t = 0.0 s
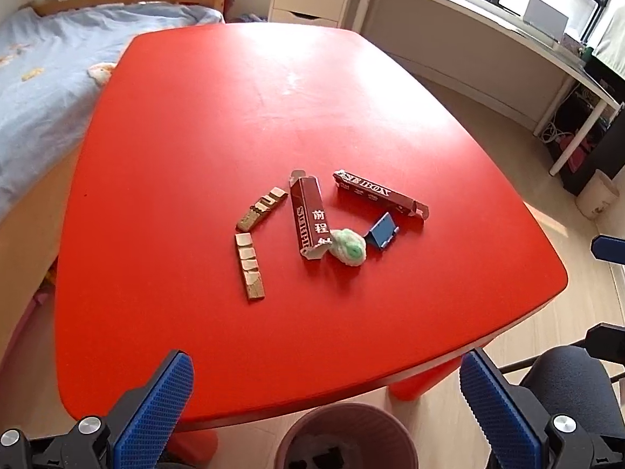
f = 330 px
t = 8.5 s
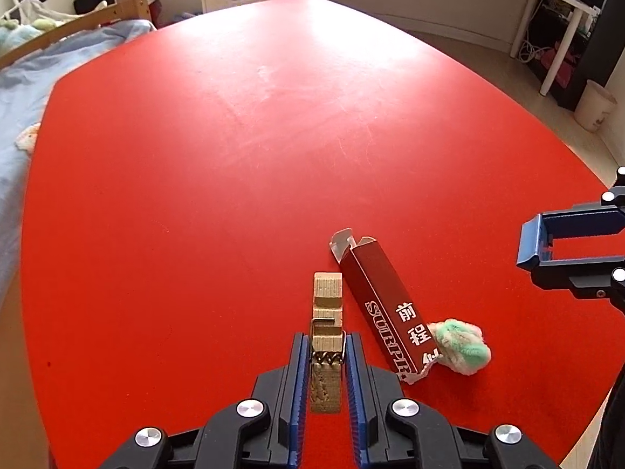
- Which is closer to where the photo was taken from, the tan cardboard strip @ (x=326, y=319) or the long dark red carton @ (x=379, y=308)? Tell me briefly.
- The closer one is the tan cardboard strip.
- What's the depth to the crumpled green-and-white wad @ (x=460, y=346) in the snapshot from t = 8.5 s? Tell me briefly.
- It's about 15.5 centimetres away.
